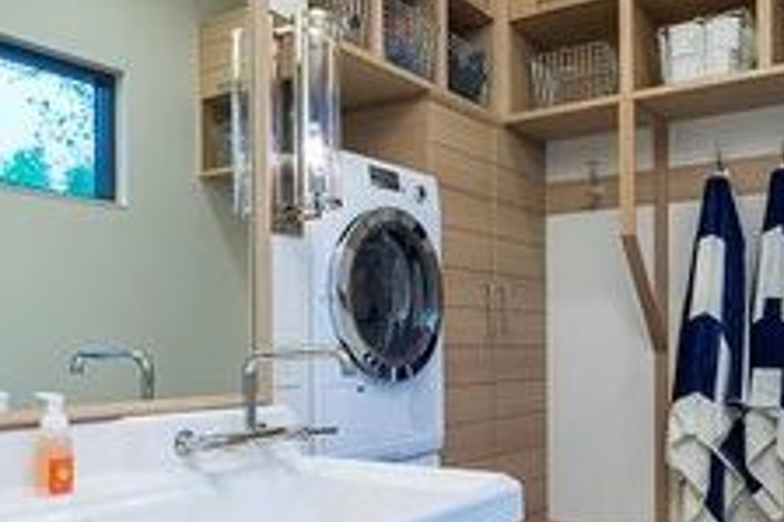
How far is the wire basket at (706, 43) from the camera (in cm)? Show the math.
Edge pixels: (658, 55), (754, 39)
Physical size ≈ 31.5 cm
Apparent size = sqrt((754 - 658)^2 + (55 - 39)^2) = 97 px
Focal length ≈ 870 px
Depth = focal length * physical size / apparent size = 870 * 31.5 / 97 = 282.5 cm
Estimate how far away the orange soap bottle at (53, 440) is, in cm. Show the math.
Edge pixels: (54, 393), (53, 498)
Physical size ≈ 17.2 cm
Apparent size = sqrt((54 - 53)^2 + (498 - 393)^2) = 105 px
Depth = focal length * physical size / apparent size = 870 * 17.2 / 105 = 142.5 cm
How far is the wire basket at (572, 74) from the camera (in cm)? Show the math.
Edge pixels: (527, 81), (618, 65)
Physical size ≈ 34.1 cm
Apparent size = sqrt((618 - 527)^2 + (81 - 65)^2) = 92 px
Depth = focal length * physical size / apparent size = 870 * 34.1 / 92 = 322.5 cm
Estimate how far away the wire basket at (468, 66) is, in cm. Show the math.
Edge pixels: (480, 26), (480, 106)
Physical size ≈ 27.9 cm
Apparent size = 106 - 26 = 80 px
Depth = focal length * physical size / apparent size = 870 * 27.9 / 80 = 303.4 cm
